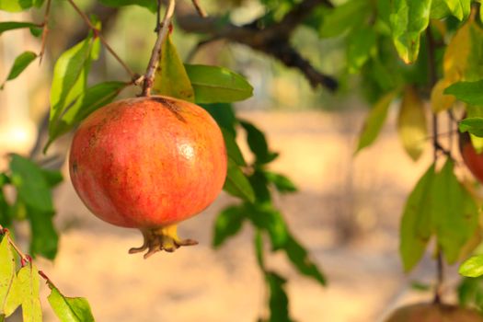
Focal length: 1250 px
Going straight from the green leaf near (417,222) to the yellow leaf near (412,123) covers 7.3 centimetres.
The span of the green leaf near (417,222) from edge to edge is 1.8 centimetres.
Side to side, the width of the pomegranate near (148,166) is about 7.6 centimetres.
In reality, the yellow leaf near (412,123) is 1.8 centimetres wide.
